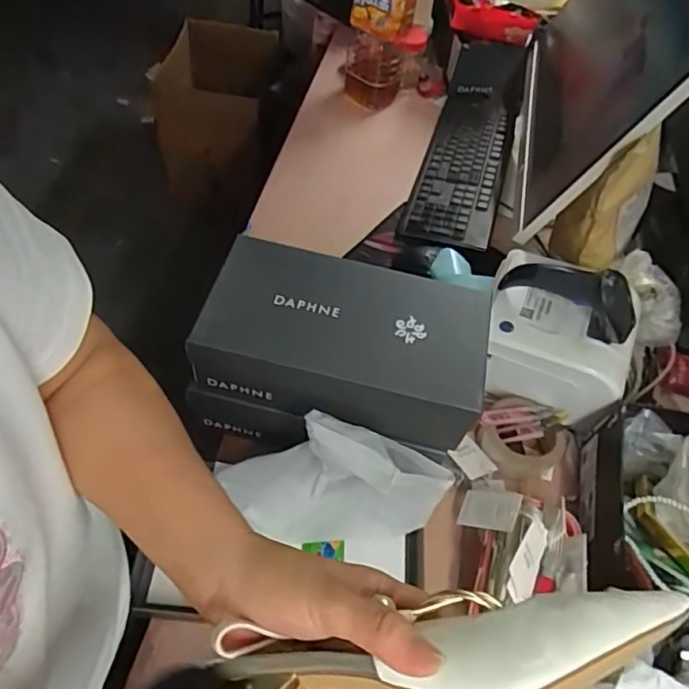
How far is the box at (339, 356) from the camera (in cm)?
63.6
